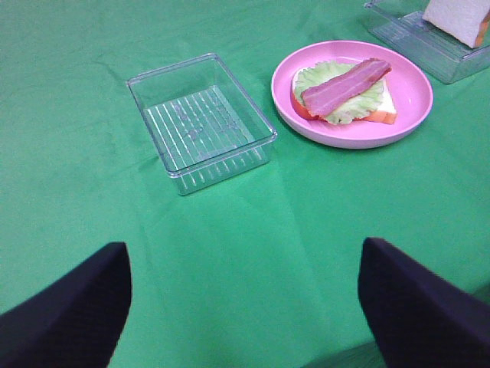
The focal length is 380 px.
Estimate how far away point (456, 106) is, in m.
0.522
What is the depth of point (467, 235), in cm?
39.6
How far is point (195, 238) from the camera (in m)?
0.406
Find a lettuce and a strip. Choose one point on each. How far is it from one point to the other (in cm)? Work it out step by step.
Lettuce: pixel (360, 106), depth ~ 49.2 cm
Strip: pixel (324, 97), depth ~ 49.8 cm
Offset across the image ~ 4.7 cm
Depth offset = 49.8 - 49.2 = 0.6 cm
Distance = sqrt(offset across the image**2 + depth offset**2) = sqrt(4.7**2 + 0.6**2) = 4.7 cm
